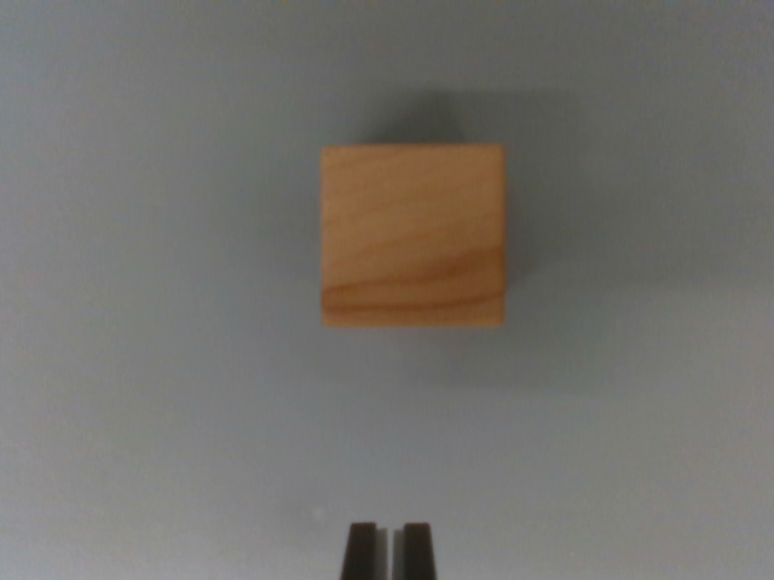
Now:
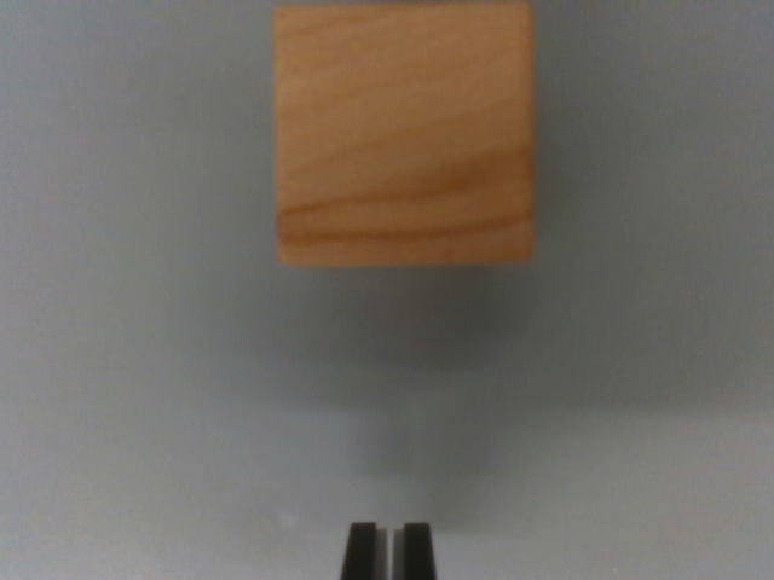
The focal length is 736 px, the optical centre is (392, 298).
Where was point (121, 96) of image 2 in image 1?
[197, 187]
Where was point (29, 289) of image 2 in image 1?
[125, 333]
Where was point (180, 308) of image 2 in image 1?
[239, 348]
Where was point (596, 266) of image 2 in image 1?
[558, 318]
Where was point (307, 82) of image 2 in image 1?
[345, 200]
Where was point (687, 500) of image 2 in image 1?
[628, 499]
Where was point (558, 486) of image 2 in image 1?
[528, 487]
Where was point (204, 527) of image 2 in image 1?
[256, 516]
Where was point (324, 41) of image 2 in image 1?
[357, 171]
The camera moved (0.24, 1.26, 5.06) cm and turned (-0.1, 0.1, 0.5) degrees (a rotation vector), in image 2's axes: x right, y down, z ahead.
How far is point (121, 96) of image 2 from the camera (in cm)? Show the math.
Match in image 1: (197, 187)
Lens distortion: small
With the camera's turn undone = (197, 187) rotated by (0.1, -0.1, -0.5) degrees = (195, 187)
Disparity in y = 187 - 96 = 91 px
Pixels from centre = 187 - 298 = -111 px
Depth = (focal length · move down - pixels from centre · move ahead) / disparity = (736 · 1.26 - (-111) · 5.06) / 91 = (927.36 - (-561.66)) / 91 = 1489.02 / 91 = 16.4 cm
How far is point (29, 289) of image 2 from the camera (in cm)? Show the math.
Match in image 1: (125, 333)
Lens distortion: small
With the camera's turn undone = (125, 333) rotated by (0.1, -0.1, -0.5) degrees = (124, 334)
Disparity in x = 124 - 29 = 95 px
Pixels from centre = 124 - 392 = -268 px
Depth = (focal length · move right - pixels from centre · move ahead) / disparity = (736 · 0.24 - (-268) · 5.06) / 95 = (176.64 - (-1356.08)) / 95 = 1532.72 / 95 = 16.1 cm
